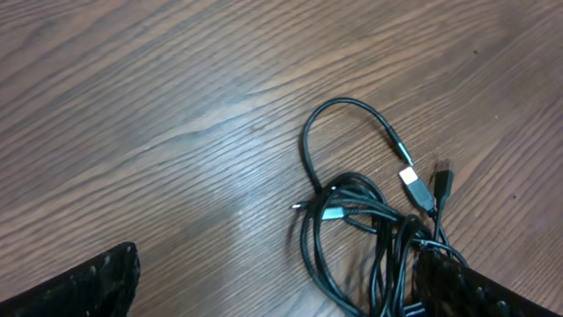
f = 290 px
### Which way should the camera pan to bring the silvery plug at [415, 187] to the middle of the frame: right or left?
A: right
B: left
A

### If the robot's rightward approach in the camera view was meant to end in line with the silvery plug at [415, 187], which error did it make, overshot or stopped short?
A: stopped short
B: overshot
A

